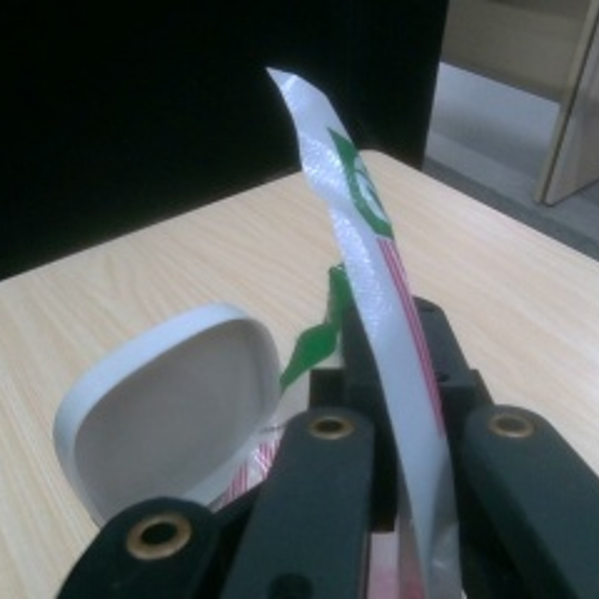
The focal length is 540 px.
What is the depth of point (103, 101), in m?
0.766
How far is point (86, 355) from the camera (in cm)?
39.6
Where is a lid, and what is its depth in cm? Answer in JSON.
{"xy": [163, 413], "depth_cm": 16.4}
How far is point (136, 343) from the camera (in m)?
0.151
